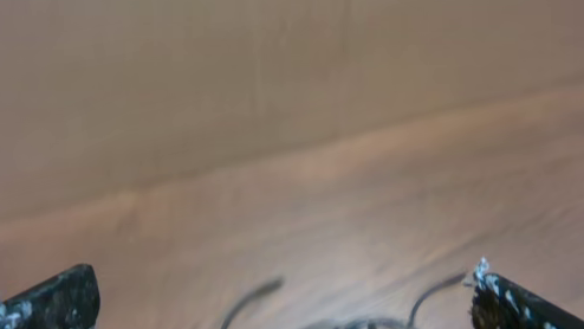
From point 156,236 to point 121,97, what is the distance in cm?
21.2

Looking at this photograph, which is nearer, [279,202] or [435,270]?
[435,270]

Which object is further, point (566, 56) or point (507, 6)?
point (566, 56)

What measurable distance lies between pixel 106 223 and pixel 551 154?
0.755 m

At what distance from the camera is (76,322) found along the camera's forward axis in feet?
0.281

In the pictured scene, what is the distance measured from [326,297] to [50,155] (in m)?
0.445

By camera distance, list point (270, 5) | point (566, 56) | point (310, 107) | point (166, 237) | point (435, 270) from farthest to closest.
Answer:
point (566, 56)
point (310, 107)
point (166, 237)
point (435, 270)
point (270, 5)

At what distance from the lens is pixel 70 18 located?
1.396 ft

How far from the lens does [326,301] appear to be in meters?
0.519

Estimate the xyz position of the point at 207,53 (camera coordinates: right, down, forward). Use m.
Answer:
(-0.113, -0.147, 0.507)

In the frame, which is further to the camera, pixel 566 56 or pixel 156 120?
pixel 566 56

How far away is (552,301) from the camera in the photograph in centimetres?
51.1

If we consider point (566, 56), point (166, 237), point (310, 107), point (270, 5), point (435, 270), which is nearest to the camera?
point (270, 5)

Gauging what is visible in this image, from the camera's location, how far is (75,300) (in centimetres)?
8.5

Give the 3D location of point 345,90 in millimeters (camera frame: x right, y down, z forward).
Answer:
(88, -122, 629)

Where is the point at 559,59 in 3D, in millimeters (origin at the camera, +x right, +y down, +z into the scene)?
(519, -203, 731)

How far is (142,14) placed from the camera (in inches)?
17.50

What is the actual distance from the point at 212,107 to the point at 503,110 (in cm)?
55.3

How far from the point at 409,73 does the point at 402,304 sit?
0.366 meters

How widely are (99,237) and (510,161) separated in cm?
68.3

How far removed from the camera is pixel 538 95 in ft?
2.498

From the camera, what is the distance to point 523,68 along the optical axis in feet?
2.347

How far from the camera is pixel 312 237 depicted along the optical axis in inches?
22.79
